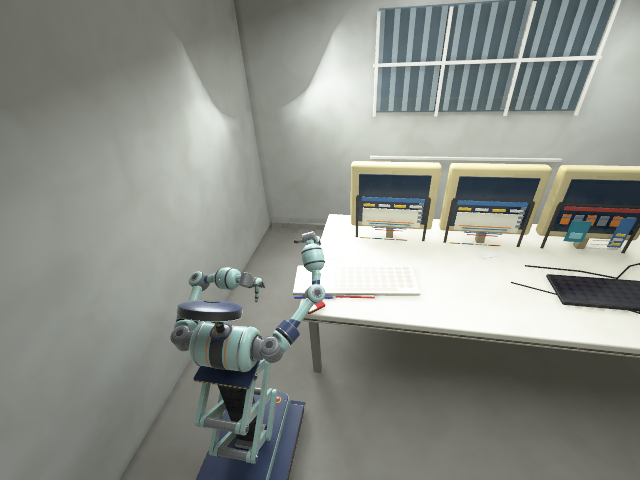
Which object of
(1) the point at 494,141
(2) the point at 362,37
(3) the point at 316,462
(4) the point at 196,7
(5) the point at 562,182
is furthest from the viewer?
(1) the point at 494,141

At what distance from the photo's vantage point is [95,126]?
1694 millimetres

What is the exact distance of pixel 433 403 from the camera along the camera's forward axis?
2.30 meters

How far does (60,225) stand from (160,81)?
46.27 inches

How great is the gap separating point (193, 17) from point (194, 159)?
106.1 cm

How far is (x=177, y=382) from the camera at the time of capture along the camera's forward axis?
2542 millimetres

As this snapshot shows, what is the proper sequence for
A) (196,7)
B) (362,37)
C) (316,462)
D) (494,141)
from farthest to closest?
(494,141) → (362,37) → (196,7) → (316,462)

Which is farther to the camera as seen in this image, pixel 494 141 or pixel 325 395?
pixel 494 141

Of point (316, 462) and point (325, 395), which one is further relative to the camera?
point (325, 395)

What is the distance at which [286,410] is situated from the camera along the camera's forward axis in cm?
214.9

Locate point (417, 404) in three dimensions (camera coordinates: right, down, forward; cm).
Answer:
(69.4, 117.2, 230.3)

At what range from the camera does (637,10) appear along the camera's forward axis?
8.530ft

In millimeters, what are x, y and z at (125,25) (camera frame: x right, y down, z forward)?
(-1109, -1223, 1844)

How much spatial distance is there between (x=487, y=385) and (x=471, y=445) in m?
0.49

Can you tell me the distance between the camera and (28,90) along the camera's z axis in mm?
1368

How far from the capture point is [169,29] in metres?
2.21

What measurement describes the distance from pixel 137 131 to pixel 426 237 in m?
2.24

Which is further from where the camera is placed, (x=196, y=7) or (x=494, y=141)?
(x=494, y=141)

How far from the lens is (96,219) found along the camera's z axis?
5.690 ft

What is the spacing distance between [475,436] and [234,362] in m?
1.71

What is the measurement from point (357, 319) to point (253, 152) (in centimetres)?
251.1

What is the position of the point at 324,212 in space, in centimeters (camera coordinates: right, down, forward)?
(5.8, -35.7, 419.2)

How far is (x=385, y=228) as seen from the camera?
8.752ft
